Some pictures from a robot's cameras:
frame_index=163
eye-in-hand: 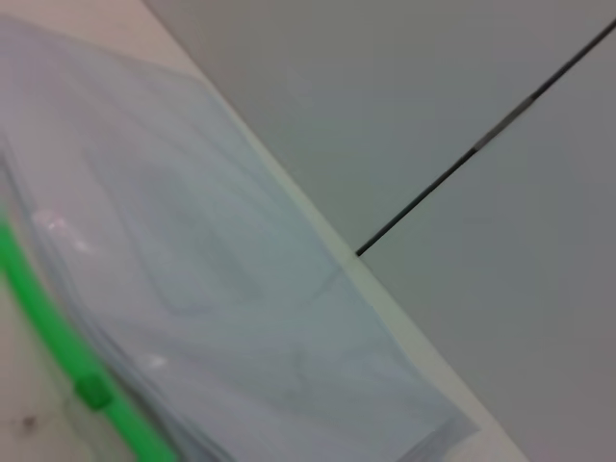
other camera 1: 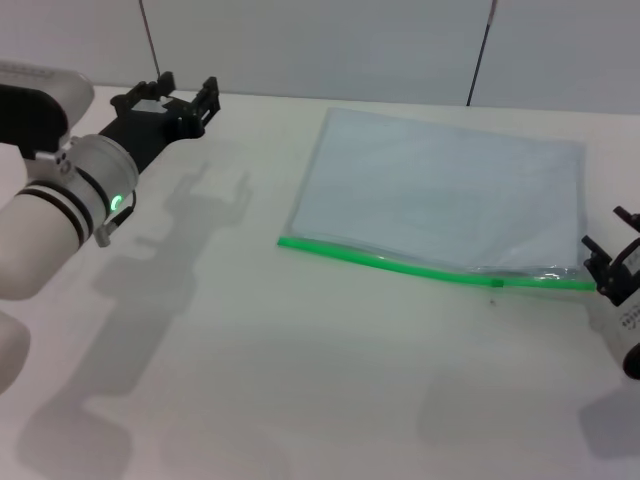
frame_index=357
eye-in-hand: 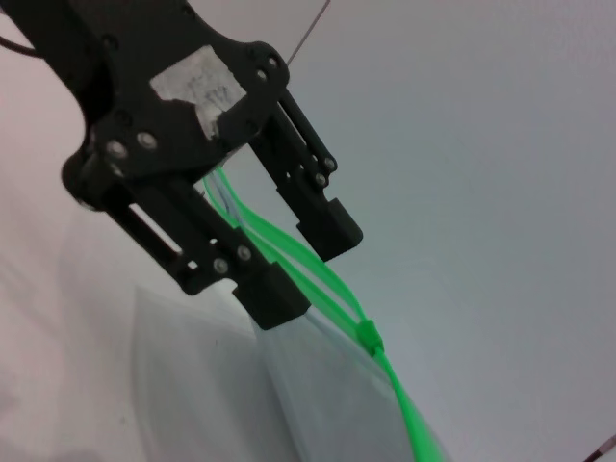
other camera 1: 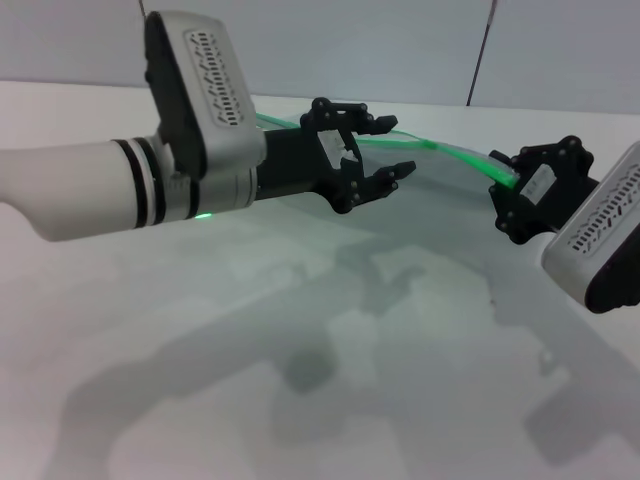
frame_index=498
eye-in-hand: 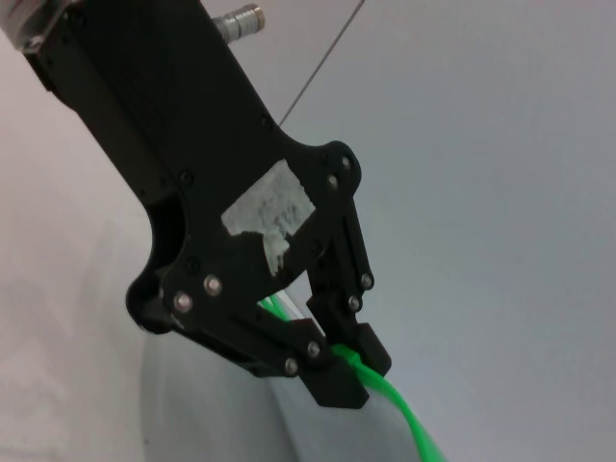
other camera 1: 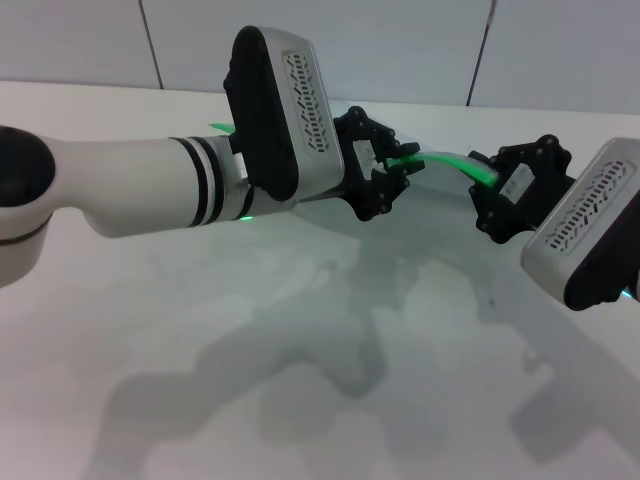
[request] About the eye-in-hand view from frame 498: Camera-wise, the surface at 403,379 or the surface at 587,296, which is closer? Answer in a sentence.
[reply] Measured from the camera, the closer of the surface at 403,379 and the surface at 587,296 is the surface at 587,296.
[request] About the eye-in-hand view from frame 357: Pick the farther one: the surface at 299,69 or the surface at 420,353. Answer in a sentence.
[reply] Between the surface at 299,69 and the surface at 420,353, the more distant from the lens is the surface at 299,69.
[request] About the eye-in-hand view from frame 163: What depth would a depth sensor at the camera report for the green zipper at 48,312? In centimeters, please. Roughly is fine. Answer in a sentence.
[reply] Looking through the camera, the green zipper at 48,312 is about 21 cm away.
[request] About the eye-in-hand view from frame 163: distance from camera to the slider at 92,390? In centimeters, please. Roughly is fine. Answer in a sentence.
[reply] The distance between the camera and the slider at 92,390 comes out to 20 cm.
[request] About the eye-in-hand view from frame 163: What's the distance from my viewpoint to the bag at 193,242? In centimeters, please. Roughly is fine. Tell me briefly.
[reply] The bag at 193,242 sits 30 cm from the camera.
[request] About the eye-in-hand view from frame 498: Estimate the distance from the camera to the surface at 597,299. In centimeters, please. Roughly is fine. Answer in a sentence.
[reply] From the lens, the surface at 597,299 is about 40 cm away.
